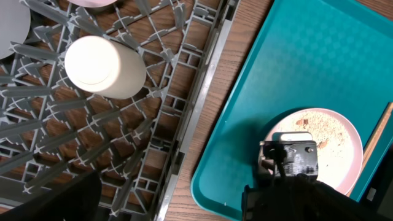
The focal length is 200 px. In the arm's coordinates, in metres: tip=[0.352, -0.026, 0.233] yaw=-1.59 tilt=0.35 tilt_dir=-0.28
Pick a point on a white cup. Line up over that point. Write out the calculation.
White cup: pixel (100, 66)
Spot straight below the gripper: (184, 123)
Error right in the image ≈ -0.084 m
Error up in the image ≈ 0.064 m
Image right, in the arm's axes = (cos(yaw), sin(yaw)) = (cos(-1.59), sin(-1.59)) = (-0.019, -1.000)
Image up, in the arm's axes = (-sin(yaw), cos(yaw)) = (1.000, -0.019)
Move = error right * image right + error up * image up = -0.084 * (-0.019, -1.000) + 0.064 * (1.000, -0.019) = (0.066, 0.083) m
Goal = tip + move = (0.352, -0.026) + (0.066, 0.083) = (0.418, 0.057) m
Length of the move = sqrt(0.066^2 + 0.083^2) = 0.106 m
Lined up already (within 0.02 m)? 0.106 >= 0.02, so no
